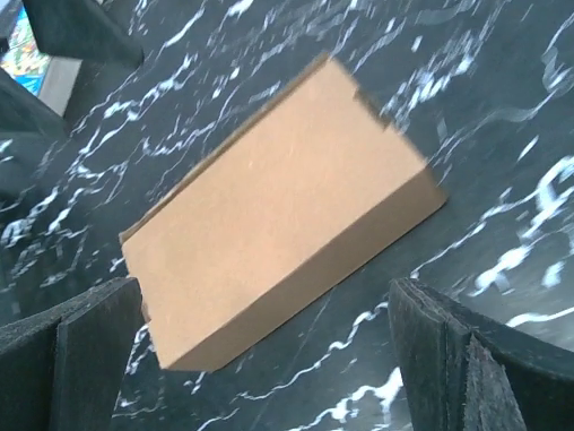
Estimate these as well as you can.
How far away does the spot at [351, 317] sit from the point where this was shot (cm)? Around 25.8 centimeters.
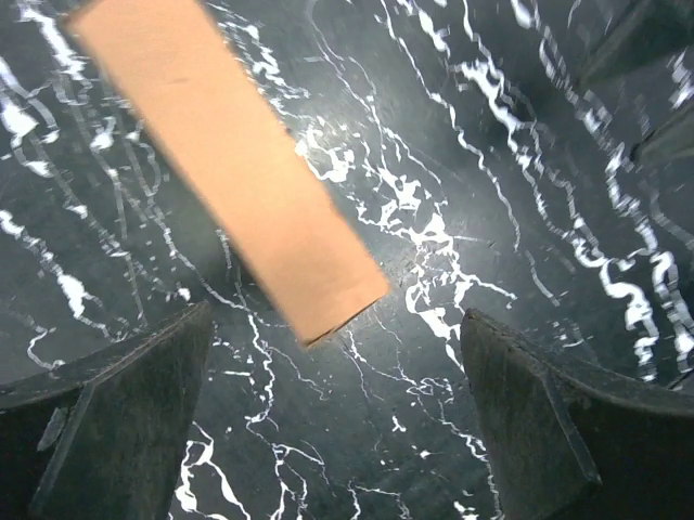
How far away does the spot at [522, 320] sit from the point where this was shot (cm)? Around 33.6 centimeters.
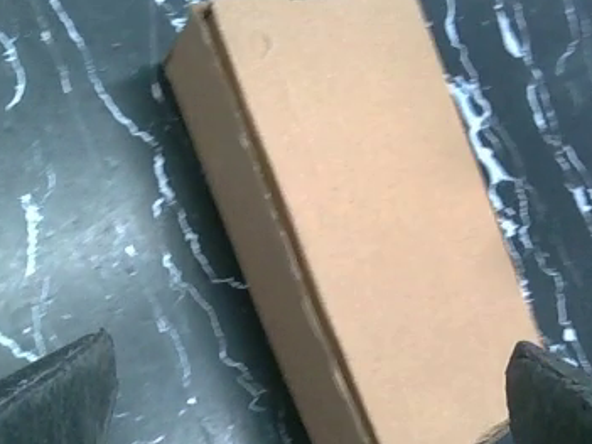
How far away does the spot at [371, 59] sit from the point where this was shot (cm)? Around 24.8 centimeters.
